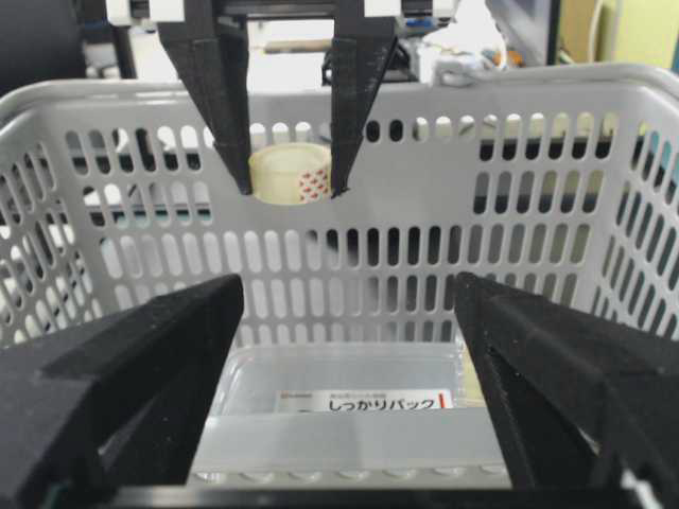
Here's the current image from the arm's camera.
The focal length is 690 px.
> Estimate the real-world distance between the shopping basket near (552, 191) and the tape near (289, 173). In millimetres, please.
About 177 mm
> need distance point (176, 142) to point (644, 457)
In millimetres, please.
About 330 mm
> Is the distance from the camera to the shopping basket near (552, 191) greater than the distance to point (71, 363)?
Yes
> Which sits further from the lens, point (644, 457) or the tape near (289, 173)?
The tape near (289, 173)
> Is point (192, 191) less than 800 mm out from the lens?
Yes
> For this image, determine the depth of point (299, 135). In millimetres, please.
About 369 mm
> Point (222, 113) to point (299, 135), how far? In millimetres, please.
About 119 mm
